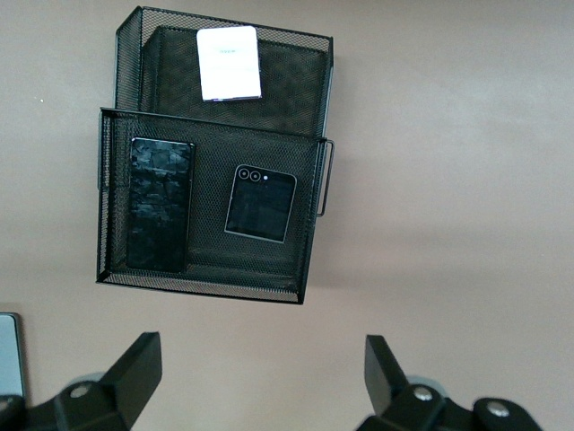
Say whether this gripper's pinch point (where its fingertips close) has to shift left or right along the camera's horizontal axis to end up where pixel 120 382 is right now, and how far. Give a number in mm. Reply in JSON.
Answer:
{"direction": "left", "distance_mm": 45}

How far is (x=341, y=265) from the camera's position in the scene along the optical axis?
0.571 metres

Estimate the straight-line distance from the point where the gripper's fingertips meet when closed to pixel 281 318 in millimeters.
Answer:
435

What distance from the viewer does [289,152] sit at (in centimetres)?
41.0

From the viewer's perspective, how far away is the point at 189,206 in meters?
0.413

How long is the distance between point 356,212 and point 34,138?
1.648 feet

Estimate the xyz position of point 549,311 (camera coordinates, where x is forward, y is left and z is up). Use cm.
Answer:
(60.4, -45.7, -16.5)

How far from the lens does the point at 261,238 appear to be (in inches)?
16.26

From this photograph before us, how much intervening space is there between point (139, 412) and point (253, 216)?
11.37 inches

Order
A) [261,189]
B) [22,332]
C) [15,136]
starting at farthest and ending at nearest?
[22,332], [15,136], [261,189]

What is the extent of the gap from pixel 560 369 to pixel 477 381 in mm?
154

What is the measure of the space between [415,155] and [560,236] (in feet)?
0.953

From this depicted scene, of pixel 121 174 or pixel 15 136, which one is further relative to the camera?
pixel 15 136

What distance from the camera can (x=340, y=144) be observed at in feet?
1.759

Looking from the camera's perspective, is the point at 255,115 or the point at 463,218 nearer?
the point at 255,115

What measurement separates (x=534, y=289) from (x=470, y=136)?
293 mm

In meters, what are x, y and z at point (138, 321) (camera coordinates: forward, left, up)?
(0.574, 0.251, -0.173)

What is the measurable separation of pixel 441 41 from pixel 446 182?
21.2 cm

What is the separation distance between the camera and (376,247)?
56.9cm

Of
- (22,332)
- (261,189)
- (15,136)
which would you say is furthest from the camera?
(22,332)

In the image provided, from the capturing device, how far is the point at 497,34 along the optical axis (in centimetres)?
51.6

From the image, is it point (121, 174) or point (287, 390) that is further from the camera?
point (287, 390)

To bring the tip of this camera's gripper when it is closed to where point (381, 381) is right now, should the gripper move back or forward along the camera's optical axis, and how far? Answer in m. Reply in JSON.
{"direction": "back", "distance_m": 0.042}

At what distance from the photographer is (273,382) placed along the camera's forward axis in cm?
60.6

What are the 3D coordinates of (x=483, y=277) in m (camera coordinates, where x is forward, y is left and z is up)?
(0.587, -0.331, -0.104)

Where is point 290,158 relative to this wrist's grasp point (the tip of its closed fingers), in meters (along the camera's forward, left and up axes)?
(0.248, -0.012, 0.129)

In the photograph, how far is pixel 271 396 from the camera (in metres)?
0.611
